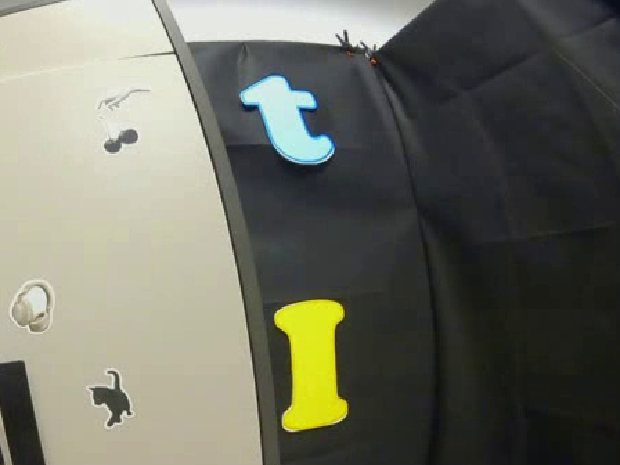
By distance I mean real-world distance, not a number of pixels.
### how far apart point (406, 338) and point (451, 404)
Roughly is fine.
Close to 9 inches.

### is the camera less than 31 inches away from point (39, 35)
yes

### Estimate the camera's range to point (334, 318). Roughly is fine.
41 inches from the camera.

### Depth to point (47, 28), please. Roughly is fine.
I'd say 17 inches.

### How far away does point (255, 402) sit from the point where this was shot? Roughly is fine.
That's 16 inches.

